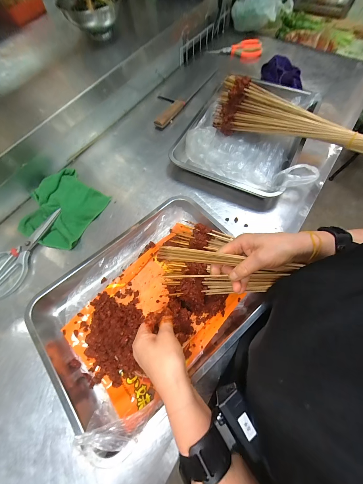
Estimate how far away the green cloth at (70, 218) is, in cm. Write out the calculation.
Endpoints: (74, 170), (24, 236)
Physical size ~ 20.0 cm
Size in pixels = sqrt((74 - 24)**2 + (236 - 170)**2) = 83 px
Focal length ~ 200 px
Distance = focal length * physical size / size in pixels = 200 * 20.0 / 83 = 48.2 cm
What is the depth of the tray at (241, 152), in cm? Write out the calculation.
Endpoints: (178, 166), (316, 167)
Physical size ~ 36.2 cm
Size in pixels = sqrt((316 - 178)**2 + (167 - 166)**2) = 138 px
Distance = focal length * physical size / size in pixels = 200 * 36.2 / 138 = 52.5 cm
